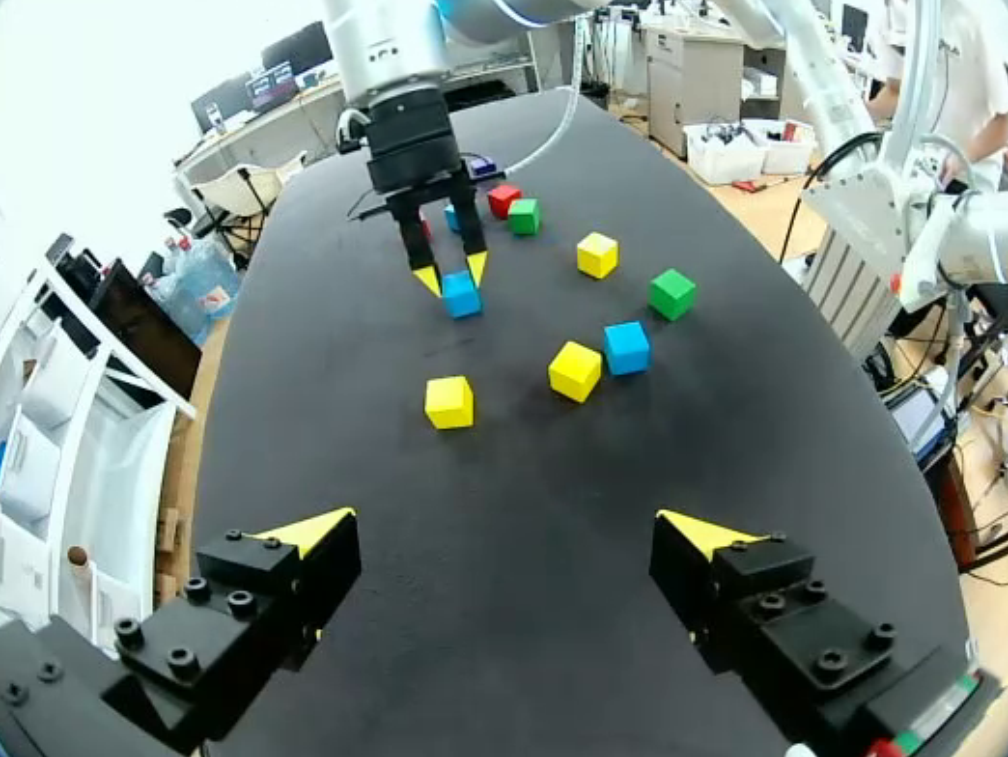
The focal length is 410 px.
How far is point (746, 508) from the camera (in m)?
0.242
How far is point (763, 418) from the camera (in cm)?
27.8
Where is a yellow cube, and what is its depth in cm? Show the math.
Location: (576, 364)
Opposite edges: (563, 392), (587, 348)
Apparent span = √((587 - 563)² + (392 - 348)²) = 50 px
True span ≈ 3.9 cm
Depth = focal length × true span / apparent span = 410 × 3.9 / 50 = 32.0 cm
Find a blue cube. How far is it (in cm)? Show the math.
Location: (628, 350)
Opposite edges: (623, 323), (630, 373)
Apparent span = √((630 - 623)² + (373 - 323)²) = 50 px
True span ≈ 4.0 cm
Depth = focal length × true span / apparent span = 410 × 4.0 / 50 = 32.8 cm
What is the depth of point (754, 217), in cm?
150.6
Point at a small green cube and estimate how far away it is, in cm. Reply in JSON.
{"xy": [671, 296], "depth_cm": 33.0}
